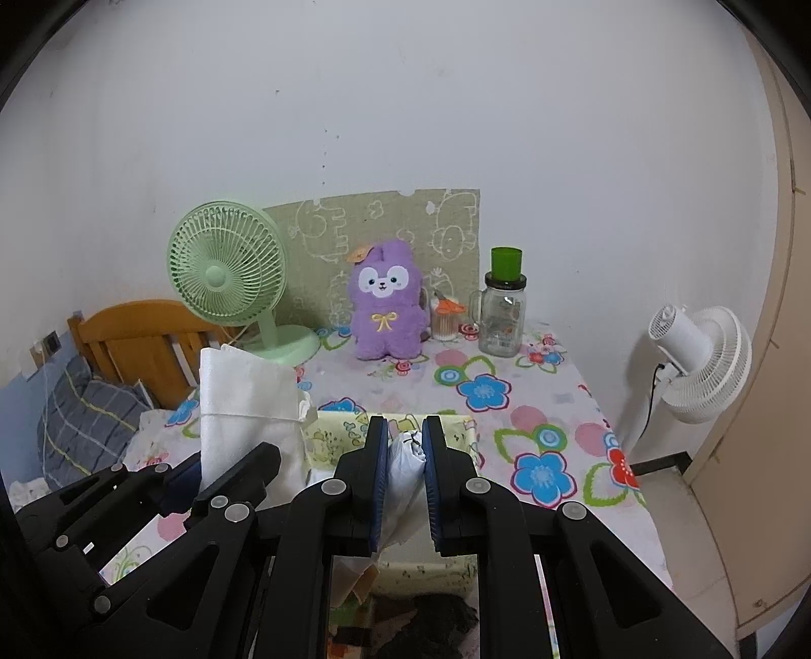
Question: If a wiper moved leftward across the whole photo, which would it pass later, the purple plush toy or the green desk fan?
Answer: the green desk fan

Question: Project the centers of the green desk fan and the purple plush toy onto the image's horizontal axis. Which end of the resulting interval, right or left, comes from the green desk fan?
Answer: left

